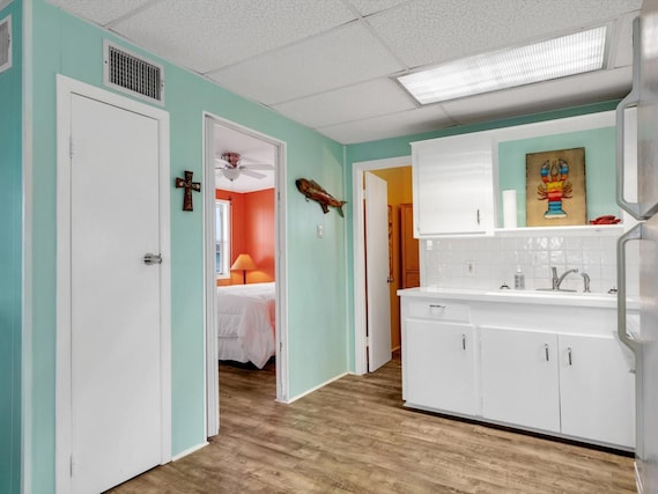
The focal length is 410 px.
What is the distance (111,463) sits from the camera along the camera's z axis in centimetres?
207

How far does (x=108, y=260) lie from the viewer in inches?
81.5

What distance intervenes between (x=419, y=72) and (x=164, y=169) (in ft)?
5.47

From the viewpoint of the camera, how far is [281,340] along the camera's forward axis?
10.9 ft

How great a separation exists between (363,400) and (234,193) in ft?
16.9

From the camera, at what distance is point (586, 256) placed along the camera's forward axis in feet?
10.1

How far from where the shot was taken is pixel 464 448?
2.52 m

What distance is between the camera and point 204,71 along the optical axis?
2562 mm

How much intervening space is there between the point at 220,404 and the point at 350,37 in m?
2.78

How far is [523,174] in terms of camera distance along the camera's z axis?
3351mm

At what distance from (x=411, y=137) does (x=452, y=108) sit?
27.6 inches

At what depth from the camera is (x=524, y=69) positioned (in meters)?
2.59

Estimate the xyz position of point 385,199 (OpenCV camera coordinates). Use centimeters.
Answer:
(65, -54, 471)

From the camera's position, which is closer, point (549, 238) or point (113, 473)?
point (113, 473)

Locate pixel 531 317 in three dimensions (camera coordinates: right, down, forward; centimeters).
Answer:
(134, 47, 271)

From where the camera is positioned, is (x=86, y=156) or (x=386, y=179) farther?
(x=386, y=179)

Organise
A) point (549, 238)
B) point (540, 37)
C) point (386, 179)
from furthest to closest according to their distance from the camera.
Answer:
point (386, 179) → point (549, 238) → point (540, 37)

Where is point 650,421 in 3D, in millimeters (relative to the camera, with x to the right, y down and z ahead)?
(660, 358, 837)

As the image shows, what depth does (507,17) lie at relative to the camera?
6.59 feet

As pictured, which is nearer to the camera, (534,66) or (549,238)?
(534,66)

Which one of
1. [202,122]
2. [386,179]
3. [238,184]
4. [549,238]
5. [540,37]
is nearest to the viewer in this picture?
[540,37]

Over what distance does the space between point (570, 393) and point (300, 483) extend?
1729 millimetres

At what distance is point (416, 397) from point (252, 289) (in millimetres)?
2867
